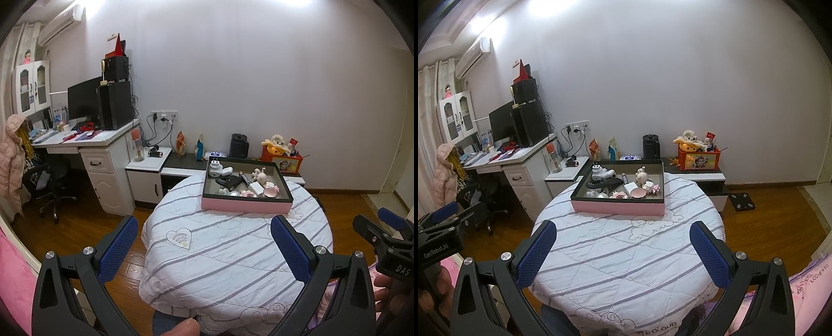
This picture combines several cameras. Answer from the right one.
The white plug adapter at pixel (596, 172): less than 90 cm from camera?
yes
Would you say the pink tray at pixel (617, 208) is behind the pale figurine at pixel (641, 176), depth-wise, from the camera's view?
no
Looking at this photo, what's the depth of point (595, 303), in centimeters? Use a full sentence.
The estimated depth of point (595, 303) from the camera is 24.3 cm.
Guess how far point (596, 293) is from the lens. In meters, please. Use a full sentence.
In this image, the depth of point (596, 293) is roughly 0.265 m.
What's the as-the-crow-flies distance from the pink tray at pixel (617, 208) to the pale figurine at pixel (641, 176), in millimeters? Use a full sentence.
The 3D distance between the pink tray at pixel (617, 208) and the pale figurine at pixel (641, 176) comes to 155 mm.
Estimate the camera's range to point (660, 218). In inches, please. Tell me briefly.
The range from the camera to point (660, 218) is 16.9 in.
